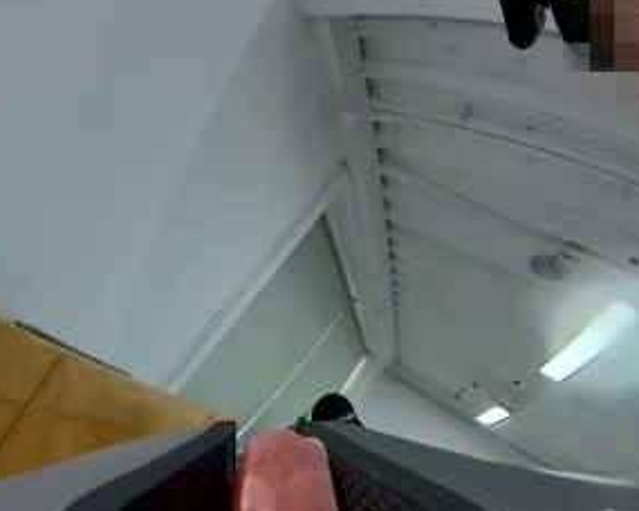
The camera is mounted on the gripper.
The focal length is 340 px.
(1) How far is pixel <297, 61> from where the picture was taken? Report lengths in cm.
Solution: Maybe 141.4 centimetres.
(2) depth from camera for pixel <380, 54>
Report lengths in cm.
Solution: 153.3 centimetres, roughly.
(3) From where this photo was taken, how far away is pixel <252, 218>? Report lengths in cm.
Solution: Pixel <252, 218> sits about 159.4 centimetres away.
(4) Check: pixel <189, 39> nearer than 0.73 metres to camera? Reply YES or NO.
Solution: NO
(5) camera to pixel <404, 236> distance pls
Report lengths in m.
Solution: About 2.599 metres from the camera.
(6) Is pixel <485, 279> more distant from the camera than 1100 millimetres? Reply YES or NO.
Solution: YES
